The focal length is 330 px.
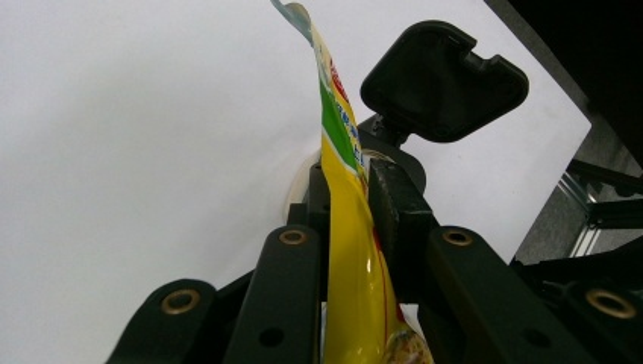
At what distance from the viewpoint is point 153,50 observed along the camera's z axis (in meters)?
0.262

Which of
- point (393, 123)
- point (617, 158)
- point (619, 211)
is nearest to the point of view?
point (393, 123)

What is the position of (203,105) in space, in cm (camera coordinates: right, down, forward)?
(-9.6, -6.3, 26.8)

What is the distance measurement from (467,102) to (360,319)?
0.471 feet

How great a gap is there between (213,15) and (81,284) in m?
0.232

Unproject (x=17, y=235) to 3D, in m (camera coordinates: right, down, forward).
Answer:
(-0.203, 0.036, 0.218)

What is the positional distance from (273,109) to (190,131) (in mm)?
71

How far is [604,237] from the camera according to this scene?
4.417 ft

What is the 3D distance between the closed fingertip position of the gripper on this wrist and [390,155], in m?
0.116

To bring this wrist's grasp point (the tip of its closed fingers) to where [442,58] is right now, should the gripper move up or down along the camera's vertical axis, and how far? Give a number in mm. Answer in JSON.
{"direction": "up", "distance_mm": 63}

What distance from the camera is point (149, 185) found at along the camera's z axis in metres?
0.247

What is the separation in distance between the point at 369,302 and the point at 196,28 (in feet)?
0.908

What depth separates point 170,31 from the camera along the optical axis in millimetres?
269

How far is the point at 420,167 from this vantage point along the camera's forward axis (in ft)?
0.739

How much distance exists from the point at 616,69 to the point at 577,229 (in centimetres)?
62.8

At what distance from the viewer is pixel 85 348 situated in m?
0.220

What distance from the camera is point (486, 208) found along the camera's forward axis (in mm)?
339

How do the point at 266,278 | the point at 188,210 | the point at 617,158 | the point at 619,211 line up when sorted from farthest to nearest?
the point at 617,158 > the point at 619,211 > the point at 188,210 > the point at 266,278

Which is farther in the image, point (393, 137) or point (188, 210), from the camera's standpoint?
point (188, 210)

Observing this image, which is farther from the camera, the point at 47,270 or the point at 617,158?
the point at 617,158

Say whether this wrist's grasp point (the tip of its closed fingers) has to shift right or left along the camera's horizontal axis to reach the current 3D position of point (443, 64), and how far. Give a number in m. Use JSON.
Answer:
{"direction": "right", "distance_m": 0.051}

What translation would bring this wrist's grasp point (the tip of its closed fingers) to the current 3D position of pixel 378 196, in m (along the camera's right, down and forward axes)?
(0.007, 0.002, -0.016)

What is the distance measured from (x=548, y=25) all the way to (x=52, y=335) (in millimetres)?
1420

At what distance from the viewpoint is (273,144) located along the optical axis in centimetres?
28.1

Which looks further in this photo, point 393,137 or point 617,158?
point 617,158

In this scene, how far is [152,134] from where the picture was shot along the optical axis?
25.3 cm

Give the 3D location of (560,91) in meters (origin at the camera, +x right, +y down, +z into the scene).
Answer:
(0.290, -0.110, 0.397)
